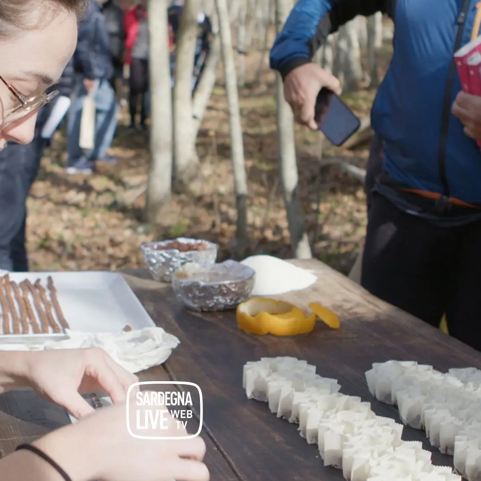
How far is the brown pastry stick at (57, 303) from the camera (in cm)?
260.4
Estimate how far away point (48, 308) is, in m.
2.617
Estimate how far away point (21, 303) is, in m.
2.514
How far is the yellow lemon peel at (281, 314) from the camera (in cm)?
235.5
